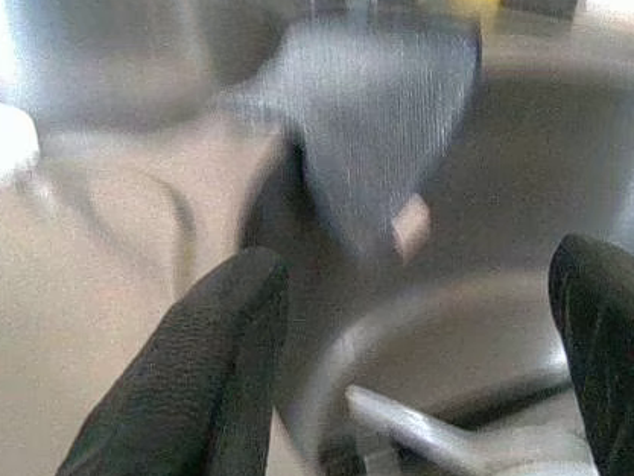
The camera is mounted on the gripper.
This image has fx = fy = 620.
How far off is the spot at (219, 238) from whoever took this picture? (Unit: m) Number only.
0.196
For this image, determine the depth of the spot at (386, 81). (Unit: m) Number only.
0.330
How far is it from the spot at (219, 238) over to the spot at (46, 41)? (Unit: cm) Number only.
42.3
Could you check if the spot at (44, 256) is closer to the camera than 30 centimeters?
yes
